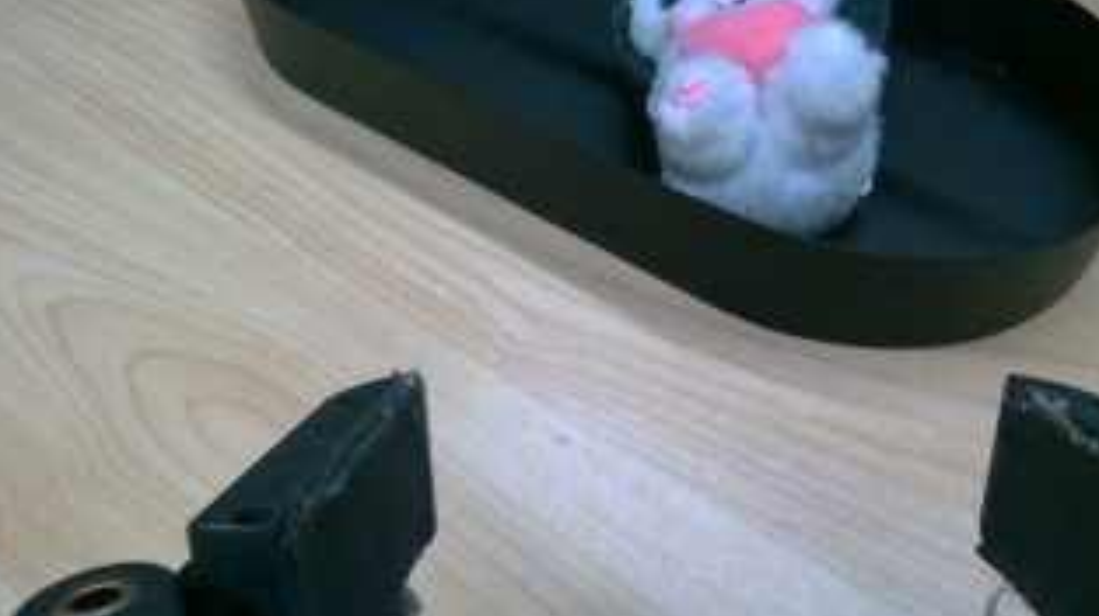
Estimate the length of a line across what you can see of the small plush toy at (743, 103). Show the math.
Physical size ≈ 4.8 cm
Edges: (649, 103), (876, 103)
Size in pixels = 876 − 649 = 227 px
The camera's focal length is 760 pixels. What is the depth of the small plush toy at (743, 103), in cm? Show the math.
Depth = focal length × physical size / size in pixels = 760 × 4.8 / 227 = 16.1 cm
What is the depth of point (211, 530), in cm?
6.4
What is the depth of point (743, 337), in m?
0.183
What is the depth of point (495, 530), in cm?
15.0
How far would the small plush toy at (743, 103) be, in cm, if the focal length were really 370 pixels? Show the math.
Depth = focal length × physical size / size in pixels = 370 × 4.8 / 227 = 7.8 cm
